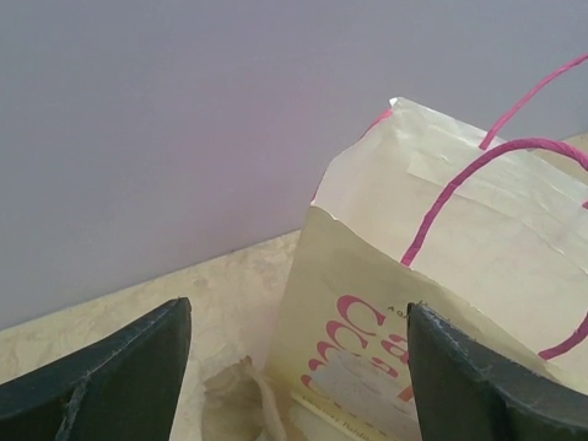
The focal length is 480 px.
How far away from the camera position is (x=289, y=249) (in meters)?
0.548

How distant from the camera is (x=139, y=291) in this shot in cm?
49.8

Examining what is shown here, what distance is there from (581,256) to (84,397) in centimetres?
32.1

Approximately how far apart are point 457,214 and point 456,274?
6.1cm

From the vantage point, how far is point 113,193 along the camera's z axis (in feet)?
1.303

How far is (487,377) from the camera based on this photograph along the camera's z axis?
0.085m

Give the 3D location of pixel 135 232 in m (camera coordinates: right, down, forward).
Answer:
(-0.143, 0.011, 0.444)

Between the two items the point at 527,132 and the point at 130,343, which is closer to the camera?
the point at 130,343

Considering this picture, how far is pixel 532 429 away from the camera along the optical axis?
0.061 metres

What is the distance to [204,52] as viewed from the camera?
1.102 feet

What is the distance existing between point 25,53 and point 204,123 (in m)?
0.131

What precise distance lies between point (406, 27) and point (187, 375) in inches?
14.53

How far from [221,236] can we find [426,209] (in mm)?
232

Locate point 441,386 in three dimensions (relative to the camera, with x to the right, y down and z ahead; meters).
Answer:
(0.033, 0.038, 0.105)

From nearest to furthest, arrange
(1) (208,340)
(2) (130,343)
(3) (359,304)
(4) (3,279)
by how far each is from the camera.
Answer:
(2) (130,343), (3) (359,304), (4) (3,279), (1) (208,340)

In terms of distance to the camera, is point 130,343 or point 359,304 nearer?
point 130,343

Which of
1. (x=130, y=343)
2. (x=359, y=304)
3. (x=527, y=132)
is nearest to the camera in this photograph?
(x=130, y=343)

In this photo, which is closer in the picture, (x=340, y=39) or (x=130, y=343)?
(x=130, y=343)

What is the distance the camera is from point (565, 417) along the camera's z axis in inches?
2.53

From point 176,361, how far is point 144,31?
0.241m

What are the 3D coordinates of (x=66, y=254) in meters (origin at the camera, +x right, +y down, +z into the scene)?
(-0.197, 0.030, 0.425)

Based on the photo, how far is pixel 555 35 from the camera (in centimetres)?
50.3

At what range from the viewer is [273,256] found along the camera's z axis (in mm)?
541
